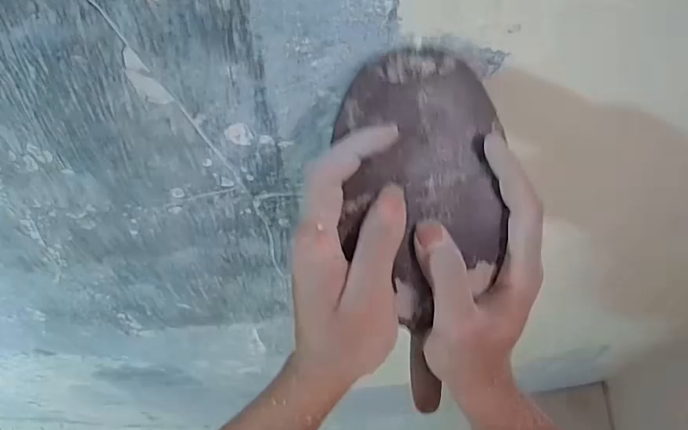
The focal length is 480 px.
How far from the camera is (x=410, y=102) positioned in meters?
0.262

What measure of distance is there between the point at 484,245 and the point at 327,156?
0.349 ft

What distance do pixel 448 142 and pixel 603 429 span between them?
1573 millimetres

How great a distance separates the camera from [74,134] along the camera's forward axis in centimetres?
29.1

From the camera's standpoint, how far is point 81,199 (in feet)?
1.173

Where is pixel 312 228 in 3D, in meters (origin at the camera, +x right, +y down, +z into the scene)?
(-0.017, 0.007, 0.255)

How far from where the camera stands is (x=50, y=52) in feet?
0.755

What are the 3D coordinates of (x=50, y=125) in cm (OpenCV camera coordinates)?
(-20.0, -6.5, 28.0)

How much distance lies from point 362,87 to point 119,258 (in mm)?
313

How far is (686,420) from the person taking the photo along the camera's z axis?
41.73 inches

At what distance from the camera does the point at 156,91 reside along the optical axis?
0.271m

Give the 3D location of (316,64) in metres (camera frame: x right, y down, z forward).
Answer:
(-0.017, -0.086, 0.267)

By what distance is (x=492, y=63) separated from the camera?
0.267 meters

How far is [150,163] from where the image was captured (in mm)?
331

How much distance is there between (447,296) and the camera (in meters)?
0.261

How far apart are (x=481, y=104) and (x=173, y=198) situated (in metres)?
0.243
